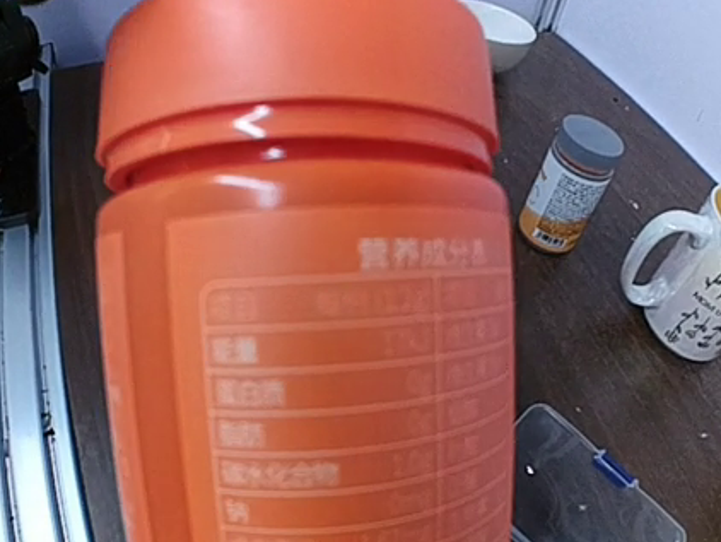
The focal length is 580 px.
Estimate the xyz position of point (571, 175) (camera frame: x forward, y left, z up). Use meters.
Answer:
(0.410, -0.157, 0.072)

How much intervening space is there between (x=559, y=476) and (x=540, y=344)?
0.11 metres

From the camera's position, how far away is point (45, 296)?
0.36 metres

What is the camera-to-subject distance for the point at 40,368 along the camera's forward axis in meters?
0.33

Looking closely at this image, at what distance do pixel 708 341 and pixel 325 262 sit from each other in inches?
17.36

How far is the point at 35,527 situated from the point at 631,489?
0.34 m

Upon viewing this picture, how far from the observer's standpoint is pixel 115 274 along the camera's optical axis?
54 millimetres

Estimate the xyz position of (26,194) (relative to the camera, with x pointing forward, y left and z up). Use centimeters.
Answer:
(41.0, 26.6, 6.6)

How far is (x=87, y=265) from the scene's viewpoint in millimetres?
387

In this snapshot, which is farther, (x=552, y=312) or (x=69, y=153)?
(x=69, y=153)

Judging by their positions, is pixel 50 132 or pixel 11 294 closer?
pixel 11 294

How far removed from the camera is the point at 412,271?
5.2 centimetres

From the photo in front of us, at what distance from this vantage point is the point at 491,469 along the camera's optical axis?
0.06m

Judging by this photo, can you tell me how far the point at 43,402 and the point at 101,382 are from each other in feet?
0.13

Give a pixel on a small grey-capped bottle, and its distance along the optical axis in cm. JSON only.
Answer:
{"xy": [566, 183], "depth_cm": 41.7}

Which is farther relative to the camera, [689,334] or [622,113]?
[622,113]

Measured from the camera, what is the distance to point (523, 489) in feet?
1.03

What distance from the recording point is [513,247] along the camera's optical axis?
0.47 m
